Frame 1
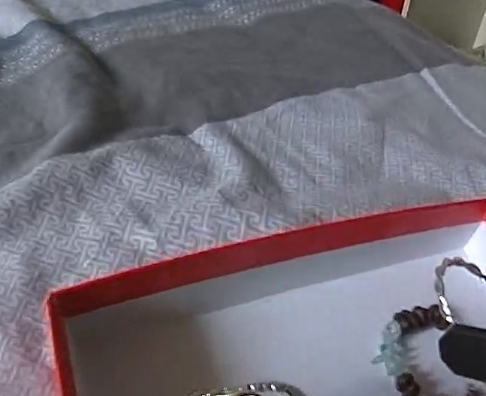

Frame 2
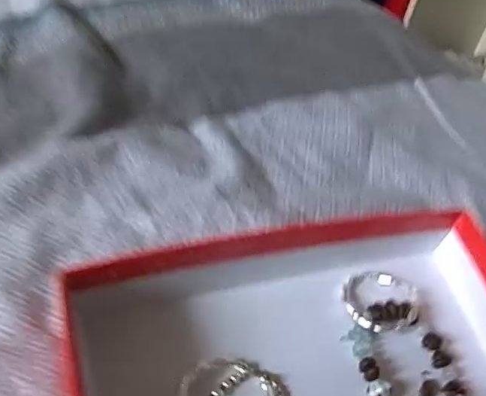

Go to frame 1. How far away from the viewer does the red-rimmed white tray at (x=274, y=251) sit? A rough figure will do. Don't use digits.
Seventeen centimetres
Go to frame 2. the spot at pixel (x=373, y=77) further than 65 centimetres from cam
No
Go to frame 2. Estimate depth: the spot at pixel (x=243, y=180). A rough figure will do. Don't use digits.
Twenty-six centimetres
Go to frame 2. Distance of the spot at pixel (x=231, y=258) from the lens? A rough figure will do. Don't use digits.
Nineteen centimetres
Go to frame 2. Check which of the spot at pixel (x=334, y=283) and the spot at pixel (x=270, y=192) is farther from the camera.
The spot at pixel (x=270, y=192)
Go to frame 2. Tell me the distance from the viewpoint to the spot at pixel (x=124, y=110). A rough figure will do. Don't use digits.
Twenty-nine centimetres
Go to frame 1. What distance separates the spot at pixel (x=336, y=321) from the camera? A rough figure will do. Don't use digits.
Nineteen centimetres
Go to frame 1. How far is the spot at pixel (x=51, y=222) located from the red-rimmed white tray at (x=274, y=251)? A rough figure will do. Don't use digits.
Eleven centimetres
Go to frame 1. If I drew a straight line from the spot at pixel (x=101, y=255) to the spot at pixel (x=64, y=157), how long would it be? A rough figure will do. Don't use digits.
Six centimetres
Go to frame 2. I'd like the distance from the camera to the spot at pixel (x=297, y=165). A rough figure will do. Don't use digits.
Twenty-eight centimetres
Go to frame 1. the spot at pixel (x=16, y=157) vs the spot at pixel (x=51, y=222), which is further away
The spot at pixel (x=16, y=157)
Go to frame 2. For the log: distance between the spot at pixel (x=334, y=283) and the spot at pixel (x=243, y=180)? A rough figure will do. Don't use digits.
Eight centimetres
